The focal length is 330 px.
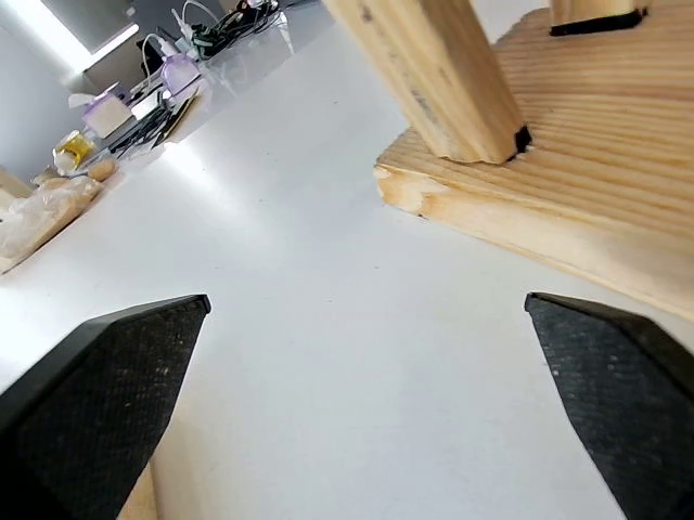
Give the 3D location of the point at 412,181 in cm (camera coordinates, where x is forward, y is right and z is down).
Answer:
(16.2, 2.8, -4.9)

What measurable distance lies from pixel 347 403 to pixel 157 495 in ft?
0.278

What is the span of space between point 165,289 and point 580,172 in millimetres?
249

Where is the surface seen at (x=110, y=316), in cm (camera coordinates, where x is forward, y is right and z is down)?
(6.7, -5.0, 0.7)

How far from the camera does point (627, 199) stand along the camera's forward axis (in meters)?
0.103

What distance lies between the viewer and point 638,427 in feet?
0.199

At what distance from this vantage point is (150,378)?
0.073m

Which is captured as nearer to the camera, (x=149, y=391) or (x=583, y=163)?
(x=149, y=391)

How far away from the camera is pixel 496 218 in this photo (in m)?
0.135

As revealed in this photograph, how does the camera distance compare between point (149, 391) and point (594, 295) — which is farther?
point (594, 295)

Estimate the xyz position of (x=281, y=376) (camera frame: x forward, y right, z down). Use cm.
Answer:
(14.5, -3.3, 4.3)

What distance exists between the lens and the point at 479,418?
0.339ft

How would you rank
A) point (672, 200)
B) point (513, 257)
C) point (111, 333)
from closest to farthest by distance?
point (111, 333), point (672, 200), point (513, 257)

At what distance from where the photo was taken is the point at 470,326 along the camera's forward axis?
123mm

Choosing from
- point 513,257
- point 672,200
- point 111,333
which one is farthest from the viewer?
point 513,257

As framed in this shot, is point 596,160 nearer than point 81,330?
No

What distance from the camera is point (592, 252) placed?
0.112 m

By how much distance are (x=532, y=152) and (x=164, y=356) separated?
14.6 cm

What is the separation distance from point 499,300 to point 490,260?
0.021 metres

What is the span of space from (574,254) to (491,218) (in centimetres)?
3.3

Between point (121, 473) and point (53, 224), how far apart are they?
20.72 inches

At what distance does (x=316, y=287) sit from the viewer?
0.564 ft

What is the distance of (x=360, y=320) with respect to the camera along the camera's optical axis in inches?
5.77
